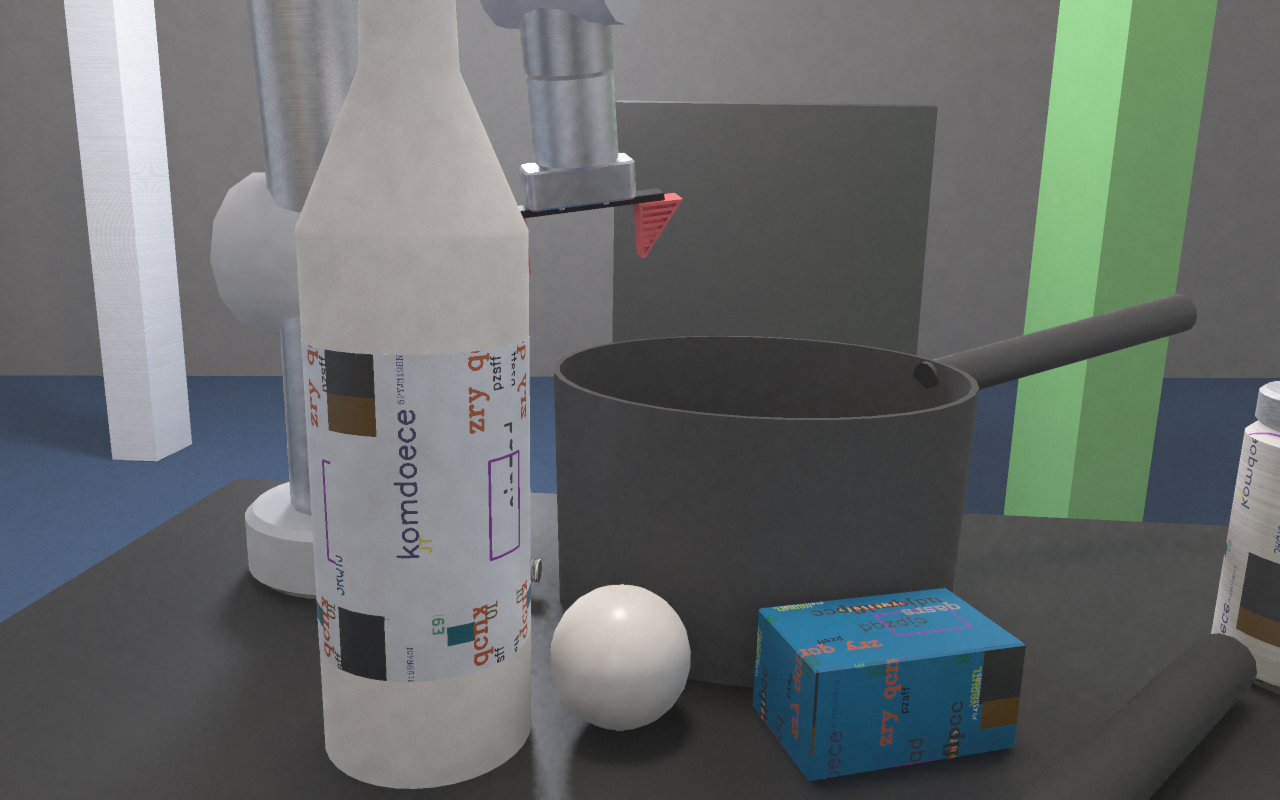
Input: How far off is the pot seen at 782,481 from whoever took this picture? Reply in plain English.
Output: Around 37.8 cm.
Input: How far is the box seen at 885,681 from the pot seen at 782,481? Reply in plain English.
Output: Around 8.3 cm, point to point.
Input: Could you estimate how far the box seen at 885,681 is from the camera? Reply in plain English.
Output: Approximately 33.8 cm.
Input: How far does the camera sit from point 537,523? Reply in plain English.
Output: Point 537,523 sits about 58.4 cm away.
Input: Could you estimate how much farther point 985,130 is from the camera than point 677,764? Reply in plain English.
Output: About 361.3 cm.
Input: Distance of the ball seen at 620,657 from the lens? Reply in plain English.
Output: That's 34.4 cm.
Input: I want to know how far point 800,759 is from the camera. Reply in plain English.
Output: It's 34.4 cm away.
